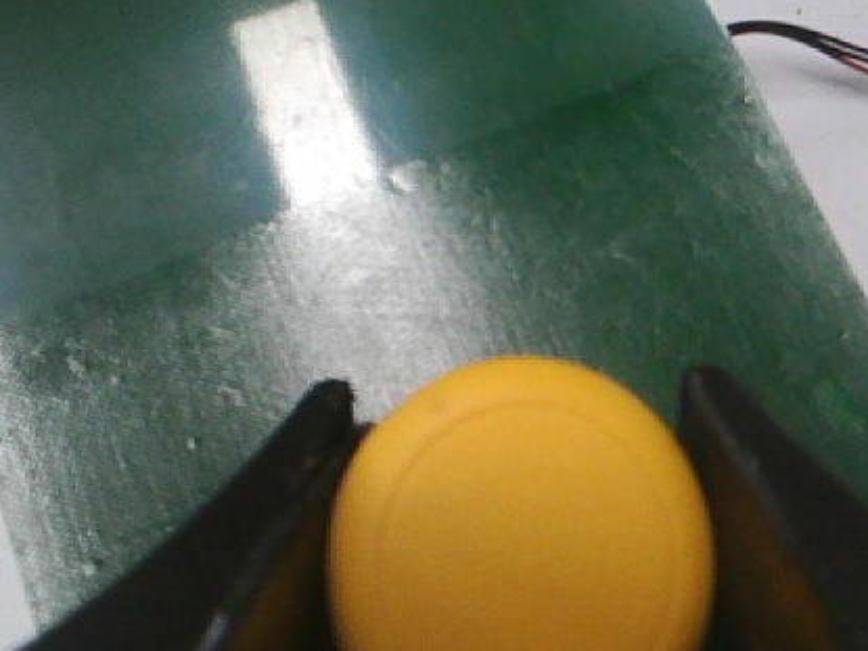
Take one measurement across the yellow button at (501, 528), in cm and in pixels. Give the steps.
Real size ~ 3.5 cm
Edge pixels: (333, 528), (707, 528)
Size in the image = 707 - 333 = 374 px
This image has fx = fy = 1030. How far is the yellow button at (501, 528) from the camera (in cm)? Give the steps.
Depth = focal length * real size / size in the image = 1030 * 3.5 / 374 = 9.6 cm
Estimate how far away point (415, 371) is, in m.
0.172
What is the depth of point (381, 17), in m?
0.190
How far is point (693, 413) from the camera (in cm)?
10.6
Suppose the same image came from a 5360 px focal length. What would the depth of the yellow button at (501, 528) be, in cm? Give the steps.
Depth = focal length * real size / size in the image = 5360 * 3.5 / 374 = 50.2 cm
